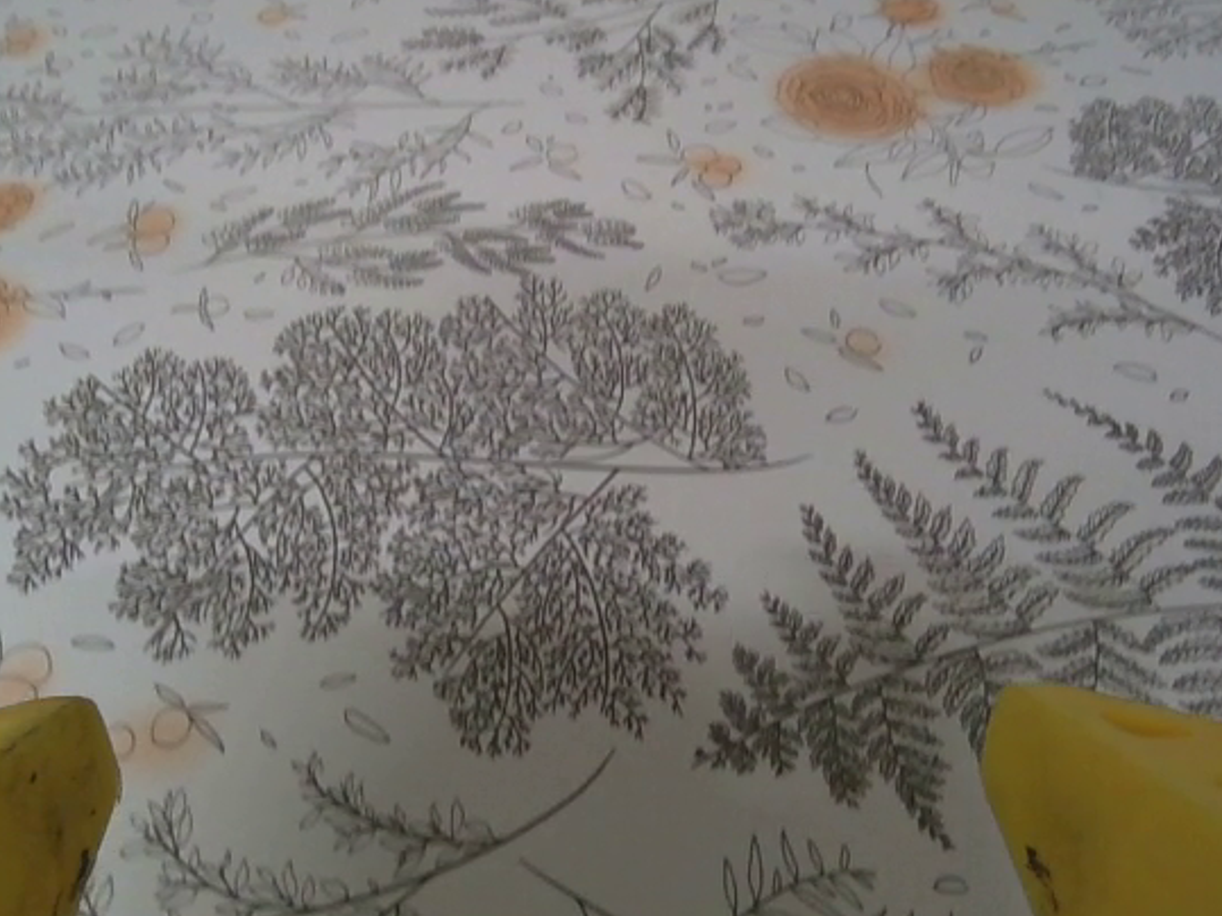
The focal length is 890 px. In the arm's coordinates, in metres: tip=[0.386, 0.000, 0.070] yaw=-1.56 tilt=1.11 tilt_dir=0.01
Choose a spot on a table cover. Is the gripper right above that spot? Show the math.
Table cover: pixel (536, 350)
Spot straight below the gripper: (553, 851)
Offset right in the image ≈ -0.002 m
Offset up in the image ≈ 0.101 m
Image right, in the arm's axes = (cos(yaw), sin(yaw)) = (cos(-1.56), sin(-1.56)) = (0.011, -1.000)
Image up, in the arm's axes = (-sin(yaw), cos(yaw)) = (1.000, 0.011)
Move = offset right × image right + offset up × image up = -0.002 × (0.011, -1.000) + 0.101 × (1.000, 0.011) = (0.101, 0.003) m
Target = tip + move = (0.386, 0.000) + (0.101, 0.003) = (0.487, 0.003) m
Length of the move = √(0.101² + 0.003²) = 0.101 m
Lined up (within 0.02 m)? 0.101 ≥ 0.02, so no
